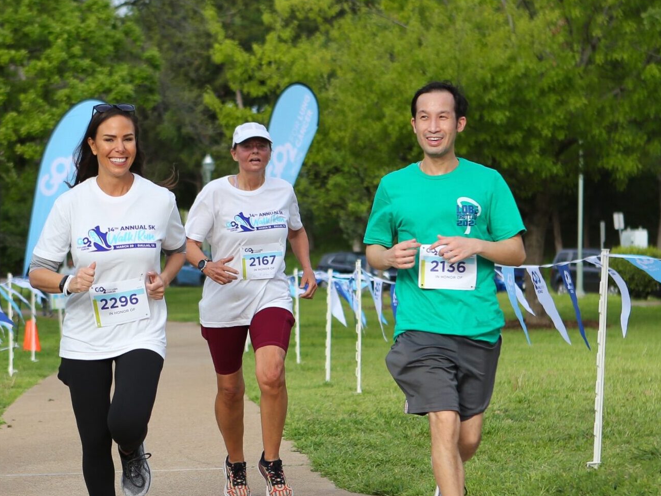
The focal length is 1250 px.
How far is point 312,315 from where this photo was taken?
29.8 metres

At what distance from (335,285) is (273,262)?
361 inches

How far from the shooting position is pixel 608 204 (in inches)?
2540

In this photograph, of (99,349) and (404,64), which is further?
(404,64)

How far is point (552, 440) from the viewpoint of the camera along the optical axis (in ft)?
27.6

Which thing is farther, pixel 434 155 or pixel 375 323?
pixel 375 323

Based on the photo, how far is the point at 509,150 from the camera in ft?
68.3

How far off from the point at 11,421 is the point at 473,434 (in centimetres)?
623

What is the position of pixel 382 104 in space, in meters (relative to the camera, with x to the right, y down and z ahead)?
(0.87, -2.43, 21.15)

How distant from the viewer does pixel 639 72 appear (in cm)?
2163

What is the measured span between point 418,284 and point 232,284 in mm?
1621

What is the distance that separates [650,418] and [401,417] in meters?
1.89

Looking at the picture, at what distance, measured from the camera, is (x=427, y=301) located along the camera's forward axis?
17.3ft

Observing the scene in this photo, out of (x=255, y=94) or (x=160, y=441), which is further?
(x=255, y=94)

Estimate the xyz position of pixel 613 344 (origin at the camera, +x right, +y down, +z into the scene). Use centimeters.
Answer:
(398, 136, 1760)

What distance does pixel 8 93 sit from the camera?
29.2 metres

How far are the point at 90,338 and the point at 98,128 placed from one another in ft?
3.03

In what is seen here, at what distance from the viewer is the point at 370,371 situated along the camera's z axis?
14522mm

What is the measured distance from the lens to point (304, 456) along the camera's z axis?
8207 millimetres

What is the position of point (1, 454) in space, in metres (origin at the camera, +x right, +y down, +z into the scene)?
(-2.27, 1.43, 8.60)

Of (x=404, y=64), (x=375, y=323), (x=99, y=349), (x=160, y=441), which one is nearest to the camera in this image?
(x=99, y=349)

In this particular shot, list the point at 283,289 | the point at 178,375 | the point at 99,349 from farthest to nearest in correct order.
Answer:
1. the point at 178,375
2. the point at 283,289
3. the point at 99,349

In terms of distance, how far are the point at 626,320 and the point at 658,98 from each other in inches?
587
